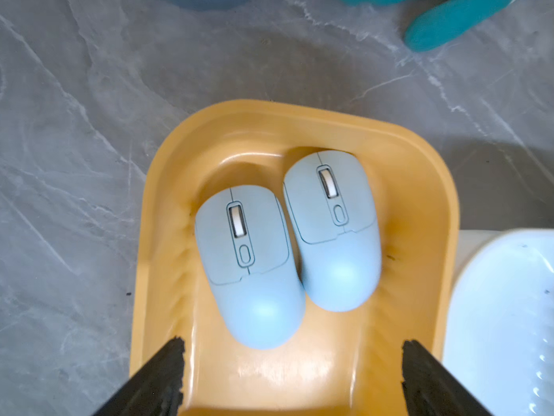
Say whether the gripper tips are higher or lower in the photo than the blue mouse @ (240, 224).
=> lower
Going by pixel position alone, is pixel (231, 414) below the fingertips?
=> yes
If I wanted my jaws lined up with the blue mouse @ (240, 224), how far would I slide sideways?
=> left by 3.0 centimeters
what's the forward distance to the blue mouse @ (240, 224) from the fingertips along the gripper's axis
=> 8.2 centimeters
